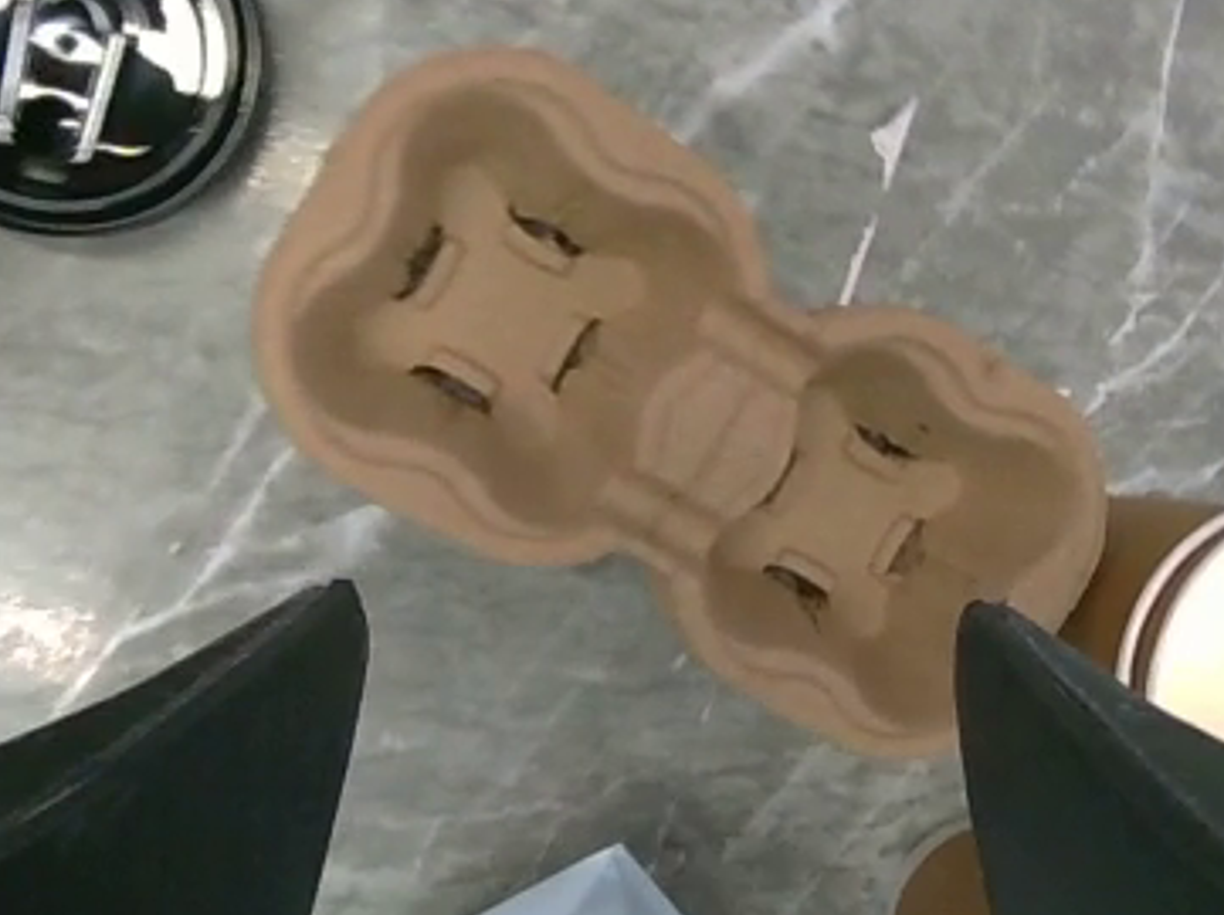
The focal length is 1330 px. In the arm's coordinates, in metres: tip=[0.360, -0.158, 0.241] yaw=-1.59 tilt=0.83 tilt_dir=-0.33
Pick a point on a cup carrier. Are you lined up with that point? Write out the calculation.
Cup carrier: at (683, 408)
Spot straight below the gripper: (461, 474)
Gap right in the picture ≈ 0.052 m
Gap up in the picture ≈ 0.015 m
Picture right, in the arm's axes = (cos(yaw), sin(yaw)) = (cos(-1.59), sin(-1.59)) = (-0.019, -1.000)
Picture up, in the arm's axes = (-sin(yaw), cos(yaw)) = (1.000, -0.019)
Move = gap right · picture right + gap up · picture up = 0.052 · (-0.019, -1.000) + 0.015 · (1.000, -0.019) = (0.014, -0.052) m
Target = tip + move = (0.360, -0.158) + (0.014, -0.052) = (0.374, -0.210) m
Length of the move = √(0.014² + (-0.052)²) = 0.054 m
Lined up (within 0.02 m)? 0.054 ≥ 0.02, so no
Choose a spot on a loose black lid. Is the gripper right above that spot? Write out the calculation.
Loose black lid: at (52, 25)
Spot straight below the gripper: (461, 474)
Gap right in the picture ≈ -0.089 m
Gap up in the picture ≈ 0.102 m
Picture right, in the arm's axes = (cos(yaw), sin(yaw)) = (cos(-1.59), sin(-1.59)) = (-0.019, -1.000)
Picture up, in the arm's axes = (-sin(yaw), cos(yaw)) = (1.000, -0.019)
Move = gap right · picture right + gap up · picture up = -0.089 · (-0.019, -1.000) + 0.102 · (1.000, -0.019) = (0.104, 0.087) m
Target = tip + move = (0.360, -0.158) + (0.104, 0.087) = (0.464, -0.071) m
Length of the move = √(0.104² + 0.087²) = 0.136 m
Lined up (within 0.02 m)? 0.136 ≥ 0.02, so no
